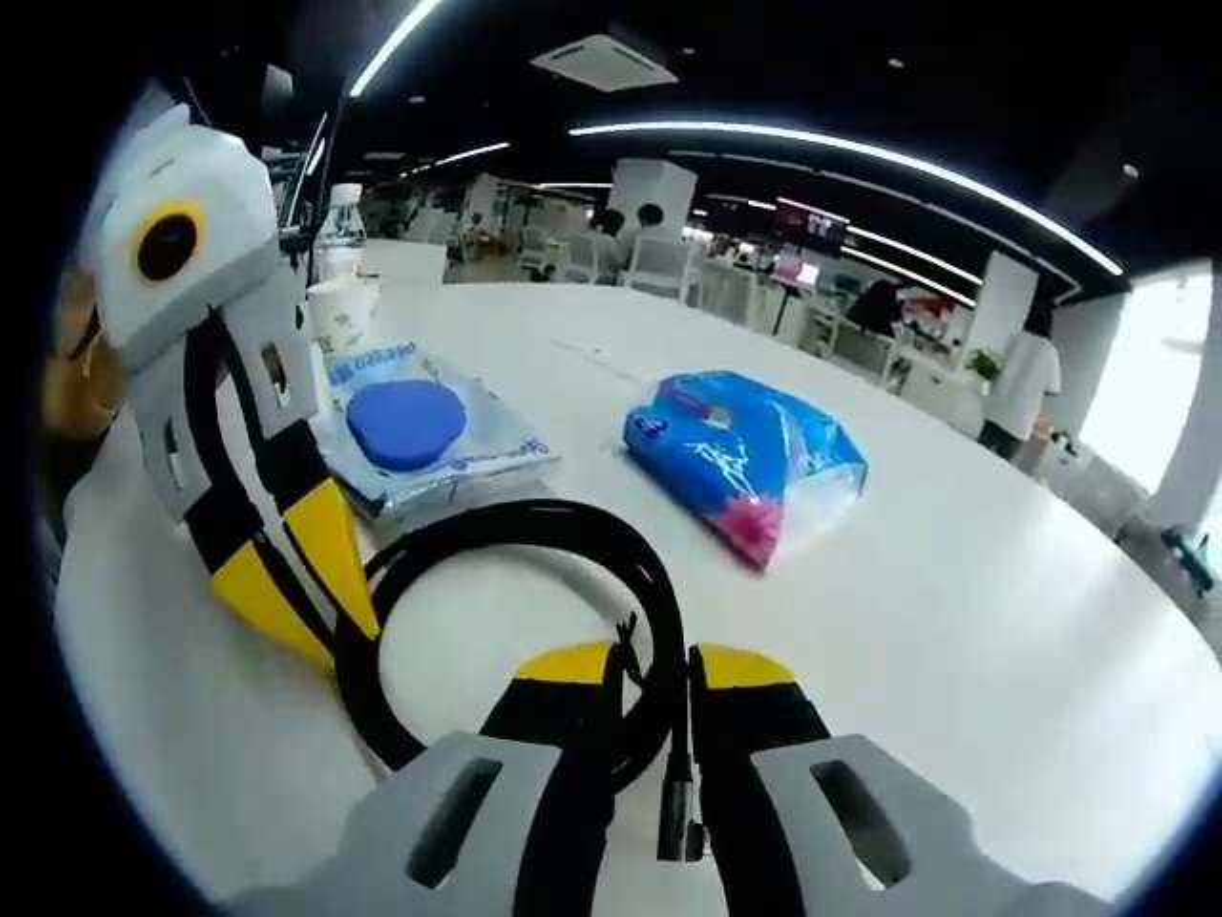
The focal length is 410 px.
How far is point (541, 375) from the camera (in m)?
0.374
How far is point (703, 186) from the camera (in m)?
4.174
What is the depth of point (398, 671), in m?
0.112
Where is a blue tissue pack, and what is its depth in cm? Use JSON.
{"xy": [766, 467], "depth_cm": 21.0}
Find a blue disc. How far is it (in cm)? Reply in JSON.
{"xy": [405, 421], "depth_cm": 21.9}
